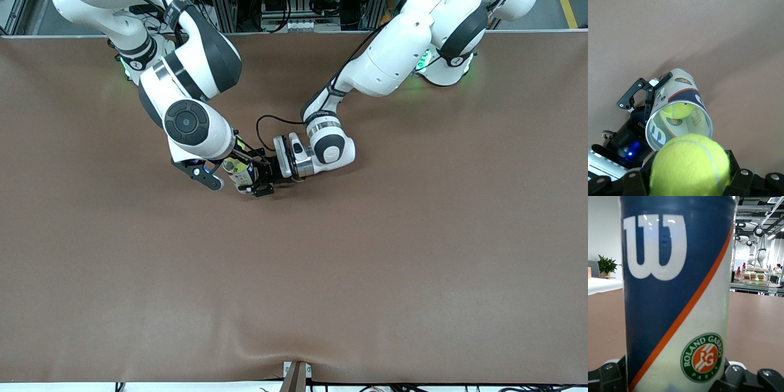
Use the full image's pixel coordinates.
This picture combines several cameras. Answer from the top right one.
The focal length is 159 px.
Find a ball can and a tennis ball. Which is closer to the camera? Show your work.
Ball can: pixel (679, 116), depth ≈ 26.7 cm
Tennis ball: pixel (690, 165), depth ≈ 10.4 cm
Compare the depths: 10.4 < 26.7
Closer: tennis ball
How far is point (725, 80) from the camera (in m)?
0.395
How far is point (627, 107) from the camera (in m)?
0.287
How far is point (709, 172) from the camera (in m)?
0.104
